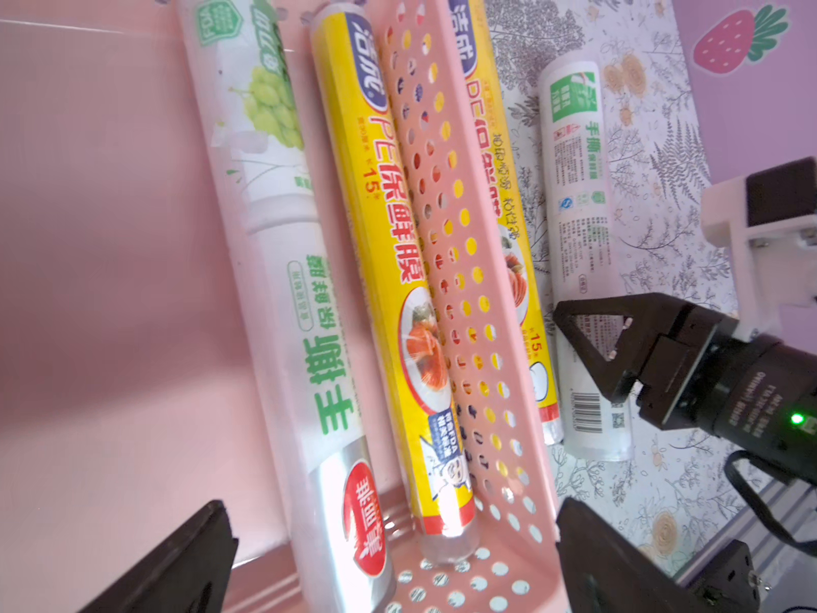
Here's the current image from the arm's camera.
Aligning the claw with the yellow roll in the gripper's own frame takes 8 mm left and 29 mm up.
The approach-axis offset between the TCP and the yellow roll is 126 mm.
